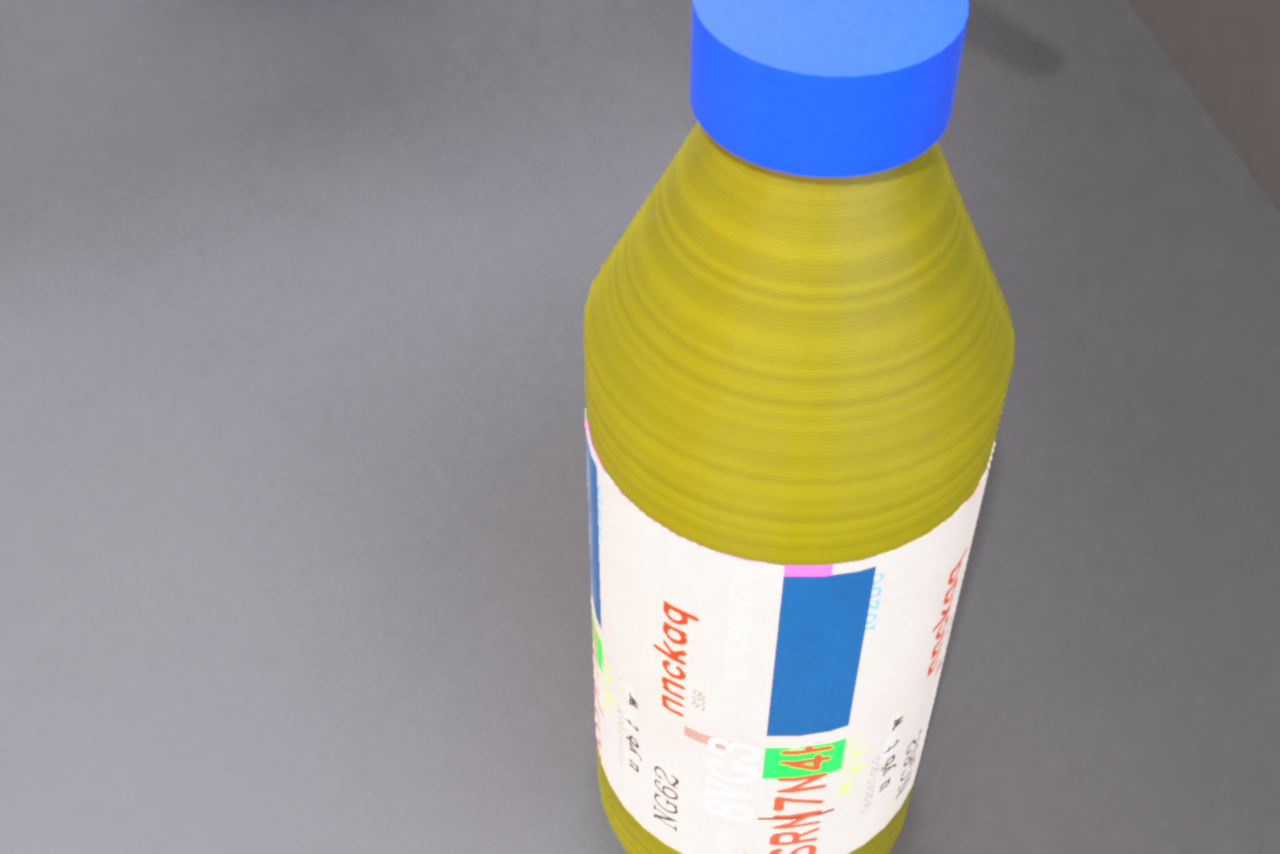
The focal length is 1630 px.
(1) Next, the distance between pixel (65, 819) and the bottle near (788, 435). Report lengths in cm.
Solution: About 16.7 cm
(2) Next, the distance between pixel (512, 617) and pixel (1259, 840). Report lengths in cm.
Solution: About 14.2 cm
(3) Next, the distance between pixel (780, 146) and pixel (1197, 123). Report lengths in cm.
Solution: About 28.8 cm
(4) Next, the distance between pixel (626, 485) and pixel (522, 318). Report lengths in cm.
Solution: About 16.9 cm
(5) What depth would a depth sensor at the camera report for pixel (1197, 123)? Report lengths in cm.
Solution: About 42.6 cm
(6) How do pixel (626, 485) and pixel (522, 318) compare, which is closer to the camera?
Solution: Pixel (626, 485)
